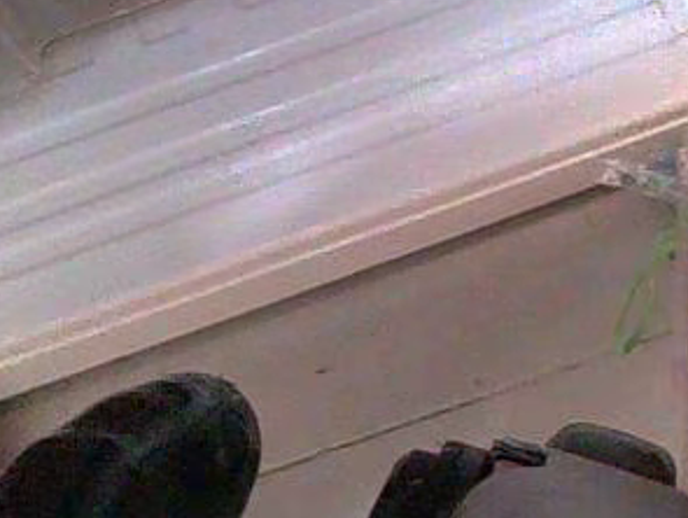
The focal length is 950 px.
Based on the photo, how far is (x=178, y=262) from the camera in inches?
16.73

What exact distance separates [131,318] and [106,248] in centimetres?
3.3

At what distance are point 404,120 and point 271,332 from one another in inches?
4.65

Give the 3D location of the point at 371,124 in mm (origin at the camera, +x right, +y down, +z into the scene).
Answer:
(13, -58, 418)

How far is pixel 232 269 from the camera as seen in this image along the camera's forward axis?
16.75 inches

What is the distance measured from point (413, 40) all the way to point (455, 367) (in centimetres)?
14.7

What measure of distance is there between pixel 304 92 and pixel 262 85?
1.9cm

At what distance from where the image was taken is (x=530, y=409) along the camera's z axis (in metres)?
0.42

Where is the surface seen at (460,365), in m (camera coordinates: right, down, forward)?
(0.054, 0.049, 0.431)

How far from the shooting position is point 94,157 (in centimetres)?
43.4

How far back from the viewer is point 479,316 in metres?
0.43

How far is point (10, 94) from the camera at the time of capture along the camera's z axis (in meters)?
0.44

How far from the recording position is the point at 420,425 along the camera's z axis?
431 mm

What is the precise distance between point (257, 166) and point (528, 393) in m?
0.16

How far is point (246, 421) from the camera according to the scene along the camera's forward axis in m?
0.11

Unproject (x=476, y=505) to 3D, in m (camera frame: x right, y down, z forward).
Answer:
(0.019, 0.035, 0.130)

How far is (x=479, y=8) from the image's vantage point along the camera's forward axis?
16.28 inches

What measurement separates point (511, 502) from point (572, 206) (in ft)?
1.02
